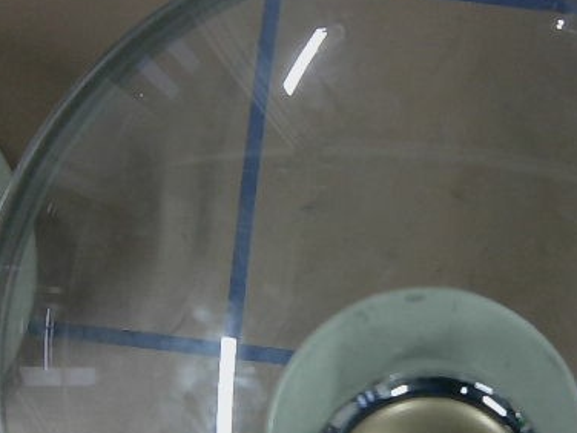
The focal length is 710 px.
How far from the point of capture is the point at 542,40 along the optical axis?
15.43 inches

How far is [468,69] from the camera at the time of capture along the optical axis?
40.9 cm

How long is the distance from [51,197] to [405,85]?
0.828 feet

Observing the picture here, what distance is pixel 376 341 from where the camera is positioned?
0.163 metres

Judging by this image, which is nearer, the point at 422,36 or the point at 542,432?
the point at 542,432

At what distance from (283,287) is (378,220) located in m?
0.072

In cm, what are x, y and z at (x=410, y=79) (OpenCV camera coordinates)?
(7.1, -8.0, 40.8)

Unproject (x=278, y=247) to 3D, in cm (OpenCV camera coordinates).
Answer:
(-0.6, 1.9, 43.8)

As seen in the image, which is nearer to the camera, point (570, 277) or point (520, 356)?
point (520, 356)

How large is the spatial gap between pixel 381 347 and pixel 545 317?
0.991 feet

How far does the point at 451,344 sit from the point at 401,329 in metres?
0.012

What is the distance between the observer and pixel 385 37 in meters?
0.408

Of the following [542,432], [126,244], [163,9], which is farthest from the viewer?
[126,244]

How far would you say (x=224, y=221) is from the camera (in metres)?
0.432

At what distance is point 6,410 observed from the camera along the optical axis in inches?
8.05

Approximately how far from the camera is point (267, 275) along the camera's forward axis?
0.441 m

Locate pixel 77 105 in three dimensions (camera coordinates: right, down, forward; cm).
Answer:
(-5.6, -3.0, 19.8)

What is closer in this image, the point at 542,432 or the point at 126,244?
the point at 542,432

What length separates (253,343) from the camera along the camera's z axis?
444mm

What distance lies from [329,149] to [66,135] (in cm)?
22.6

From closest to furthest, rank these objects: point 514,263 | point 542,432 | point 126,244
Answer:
point 542,432
point 126,244
point 514,263

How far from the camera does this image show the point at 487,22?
0.403m

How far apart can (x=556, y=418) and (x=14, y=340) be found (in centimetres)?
14.5
